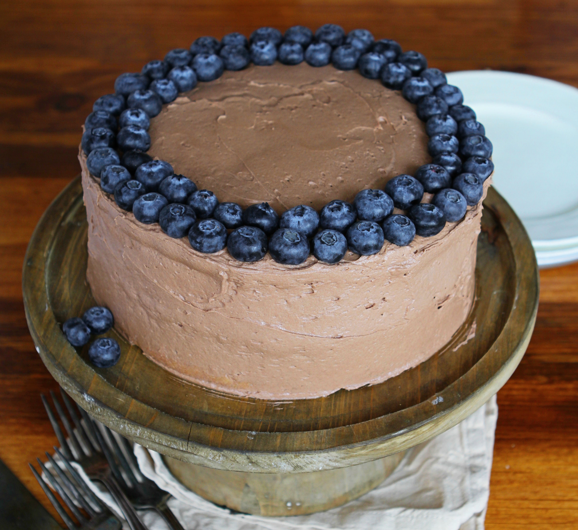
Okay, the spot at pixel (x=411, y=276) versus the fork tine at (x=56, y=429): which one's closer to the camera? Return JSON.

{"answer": "spot at pixel (x=411, y=276)"}

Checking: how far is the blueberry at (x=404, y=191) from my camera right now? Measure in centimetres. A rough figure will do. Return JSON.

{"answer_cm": 45}

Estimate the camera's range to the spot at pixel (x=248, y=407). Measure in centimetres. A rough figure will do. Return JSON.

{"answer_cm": 46}

